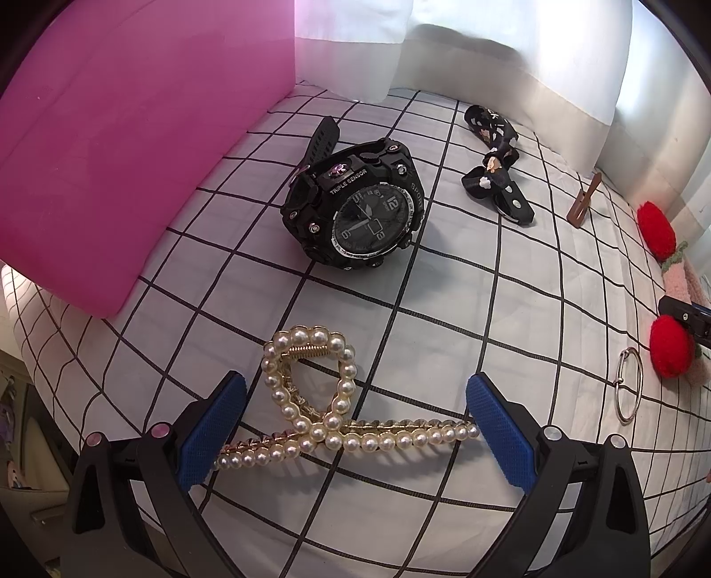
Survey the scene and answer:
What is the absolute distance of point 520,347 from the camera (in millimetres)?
120

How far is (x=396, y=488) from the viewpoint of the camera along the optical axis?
0.094 meters

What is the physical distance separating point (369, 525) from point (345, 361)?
0.247 ft

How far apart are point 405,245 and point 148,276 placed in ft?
0.514

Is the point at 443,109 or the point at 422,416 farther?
the point at 443,109

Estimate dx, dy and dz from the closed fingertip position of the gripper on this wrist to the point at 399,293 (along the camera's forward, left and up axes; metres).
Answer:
(0.002, -0.021, 0.036)

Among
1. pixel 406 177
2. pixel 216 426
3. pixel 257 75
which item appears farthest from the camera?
pixel 257 75

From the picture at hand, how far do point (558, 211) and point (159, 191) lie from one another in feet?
0.928

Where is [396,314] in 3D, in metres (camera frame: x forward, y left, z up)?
(0.128, -0.019, -0.008)

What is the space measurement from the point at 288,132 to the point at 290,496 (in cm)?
25.0

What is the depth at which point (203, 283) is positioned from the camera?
13.5 cm

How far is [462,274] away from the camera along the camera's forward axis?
137 mm

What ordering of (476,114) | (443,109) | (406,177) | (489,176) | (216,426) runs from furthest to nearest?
(443,109) → (476,114) → (489,176) → (406,177) → (216,426)

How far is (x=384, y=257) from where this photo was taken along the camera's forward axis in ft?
0.465

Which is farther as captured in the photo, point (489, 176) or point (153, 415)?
point (489, 176)

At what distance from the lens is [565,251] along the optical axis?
0.146m

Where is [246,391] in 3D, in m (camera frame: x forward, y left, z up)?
(0.112, 0.049, -0.043)

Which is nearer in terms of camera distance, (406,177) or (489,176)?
(406,177)

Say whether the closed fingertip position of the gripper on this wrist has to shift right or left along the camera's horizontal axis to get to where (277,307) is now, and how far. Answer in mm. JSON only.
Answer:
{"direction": "left", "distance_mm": 38}

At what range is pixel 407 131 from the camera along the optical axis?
19.6 cm

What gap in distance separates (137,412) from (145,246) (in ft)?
0.332

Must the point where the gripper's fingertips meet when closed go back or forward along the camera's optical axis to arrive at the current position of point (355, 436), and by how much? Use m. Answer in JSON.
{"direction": "back", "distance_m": 0.042}

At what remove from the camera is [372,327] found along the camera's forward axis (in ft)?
0.412

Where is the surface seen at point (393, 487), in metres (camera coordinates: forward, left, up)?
(0.094, -0.016, -0.080)

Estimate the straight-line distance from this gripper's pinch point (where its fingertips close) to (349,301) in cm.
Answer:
3.3

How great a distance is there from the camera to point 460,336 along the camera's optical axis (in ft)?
0.404

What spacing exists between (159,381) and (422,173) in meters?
0.205
